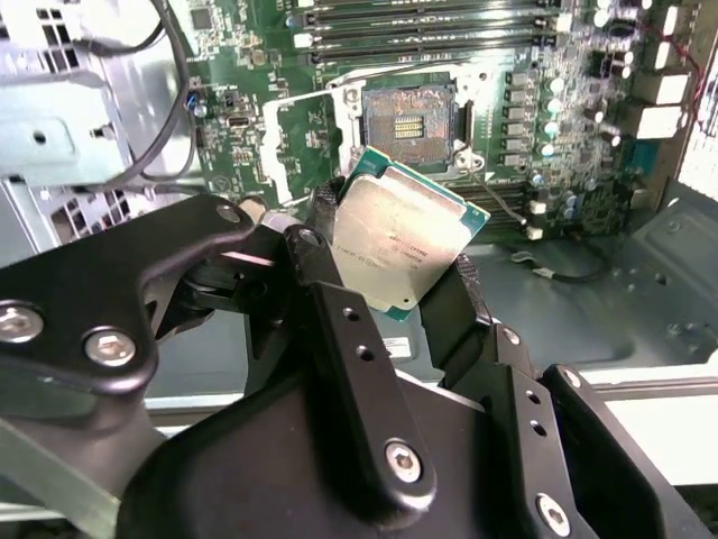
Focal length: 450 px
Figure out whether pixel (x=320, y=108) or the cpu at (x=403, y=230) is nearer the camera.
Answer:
cpu at (x=403, y=230)
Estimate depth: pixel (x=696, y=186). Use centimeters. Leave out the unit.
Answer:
25.9
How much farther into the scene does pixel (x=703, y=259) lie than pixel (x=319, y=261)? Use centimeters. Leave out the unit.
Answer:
12.5
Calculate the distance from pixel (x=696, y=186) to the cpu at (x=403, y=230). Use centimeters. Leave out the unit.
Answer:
22.0
